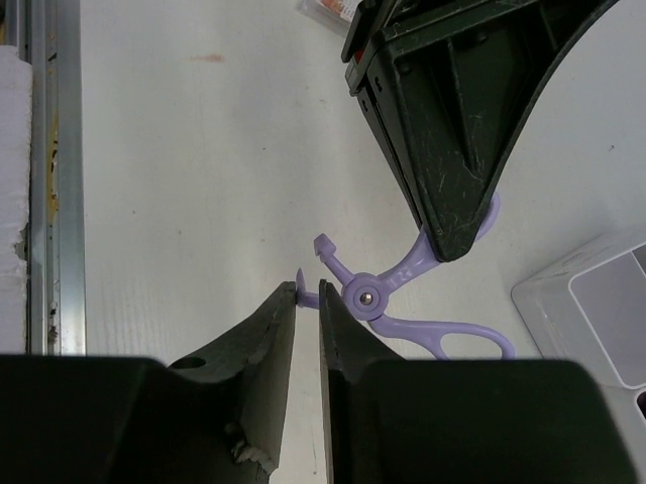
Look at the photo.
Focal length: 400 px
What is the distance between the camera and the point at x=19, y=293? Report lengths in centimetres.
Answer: 27.8 centimetres
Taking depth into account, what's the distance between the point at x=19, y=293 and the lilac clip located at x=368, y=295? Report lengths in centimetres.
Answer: 26.1 centimetres
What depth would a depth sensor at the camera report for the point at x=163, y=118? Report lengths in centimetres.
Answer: 33.1 centimetres
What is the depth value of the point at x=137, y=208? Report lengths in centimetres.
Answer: 31.1 centimetres
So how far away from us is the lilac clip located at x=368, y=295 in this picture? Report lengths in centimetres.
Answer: 16.4 centimetres
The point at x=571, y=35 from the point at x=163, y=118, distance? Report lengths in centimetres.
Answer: 29.7 centimetres
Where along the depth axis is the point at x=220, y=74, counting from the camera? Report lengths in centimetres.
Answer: 35.1 centimetres
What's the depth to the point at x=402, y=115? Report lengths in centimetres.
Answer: 13.9 centimetres
